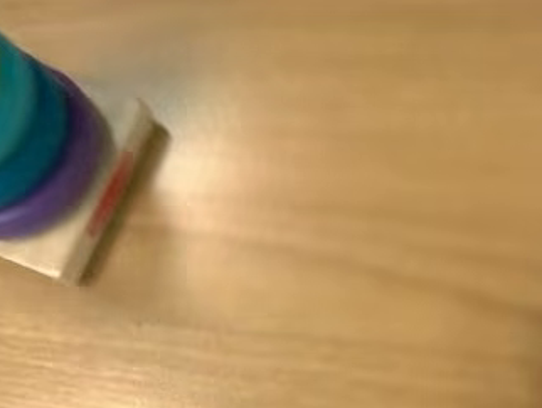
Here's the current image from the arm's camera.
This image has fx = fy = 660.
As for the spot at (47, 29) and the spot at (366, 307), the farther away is the spot at (47, 29).
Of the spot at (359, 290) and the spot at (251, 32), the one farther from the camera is the spot at (251, 32).
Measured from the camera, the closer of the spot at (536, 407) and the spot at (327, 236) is the spot at (536, 407).
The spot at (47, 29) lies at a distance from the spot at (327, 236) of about 18.1 cm.
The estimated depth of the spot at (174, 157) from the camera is 29.5 cm.
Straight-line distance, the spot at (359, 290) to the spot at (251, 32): 13.2 cm.
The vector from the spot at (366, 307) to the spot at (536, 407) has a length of 7.2 cm.
